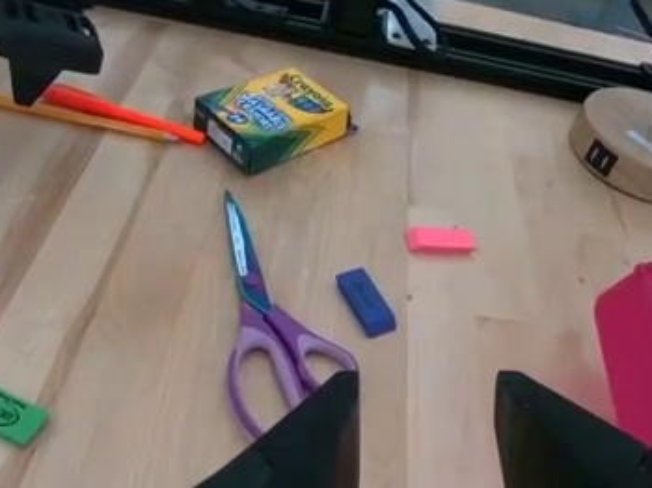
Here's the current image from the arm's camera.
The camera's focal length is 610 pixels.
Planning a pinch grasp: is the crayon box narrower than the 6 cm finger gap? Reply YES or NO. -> NO.
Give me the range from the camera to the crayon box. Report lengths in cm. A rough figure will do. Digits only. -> 46
